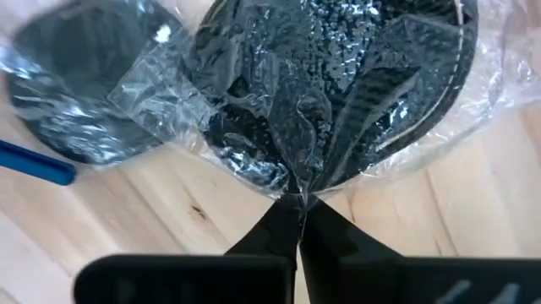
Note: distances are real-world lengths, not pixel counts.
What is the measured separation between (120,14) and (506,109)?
0.199 metres

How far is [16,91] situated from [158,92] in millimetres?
73

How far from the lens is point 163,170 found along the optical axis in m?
0.154

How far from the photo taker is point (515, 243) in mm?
168

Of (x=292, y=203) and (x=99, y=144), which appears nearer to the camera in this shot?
(x=292, y=203)

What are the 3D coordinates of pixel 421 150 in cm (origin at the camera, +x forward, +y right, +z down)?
(14.9, 8.2, -0.1)

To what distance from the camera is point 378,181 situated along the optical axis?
15.5 centimetres

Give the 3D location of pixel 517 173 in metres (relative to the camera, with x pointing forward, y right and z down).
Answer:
(0.154, 0.140, 0.012)

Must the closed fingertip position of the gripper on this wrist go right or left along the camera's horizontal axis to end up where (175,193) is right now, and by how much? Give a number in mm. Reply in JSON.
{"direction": "left", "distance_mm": 66}

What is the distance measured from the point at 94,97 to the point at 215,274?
136 millimetres

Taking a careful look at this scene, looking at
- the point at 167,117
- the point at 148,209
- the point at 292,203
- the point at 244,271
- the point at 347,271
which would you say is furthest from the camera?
the point at 148,209

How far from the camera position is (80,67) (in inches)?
5.20

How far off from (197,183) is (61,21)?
0.102 meters

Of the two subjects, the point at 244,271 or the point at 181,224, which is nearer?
the point at 244,271

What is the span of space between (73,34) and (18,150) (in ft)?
0.224

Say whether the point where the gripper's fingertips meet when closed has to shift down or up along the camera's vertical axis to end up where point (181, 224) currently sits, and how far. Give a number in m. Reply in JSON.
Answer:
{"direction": "down", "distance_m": 0.024}

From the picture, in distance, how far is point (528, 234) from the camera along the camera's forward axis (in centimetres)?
16.6

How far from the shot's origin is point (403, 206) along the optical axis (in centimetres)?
16.1

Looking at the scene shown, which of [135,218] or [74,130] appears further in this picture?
[135,218]

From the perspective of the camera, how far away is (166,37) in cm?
12.9

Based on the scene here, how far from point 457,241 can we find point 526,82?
96 millimetres

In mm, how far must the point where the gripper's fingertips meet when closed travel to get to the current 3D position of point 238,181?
54

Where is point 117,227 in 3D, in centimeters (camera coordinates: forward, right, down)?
(16.6, -9.3, 4.5)

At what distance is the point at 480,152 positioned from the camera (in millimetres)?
150

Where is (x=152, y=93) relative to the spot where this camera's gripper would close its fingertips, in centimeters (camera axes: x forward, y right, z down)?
(2.2, -6.7, -4.7)

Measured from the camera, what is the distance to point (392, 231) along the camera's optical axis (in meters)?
0.166

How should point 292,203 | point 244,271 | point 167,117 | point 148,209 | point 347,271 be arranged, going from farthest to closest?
point 148,209 → point 167,117 → point 292,203 → point 347,271 → point 244,271
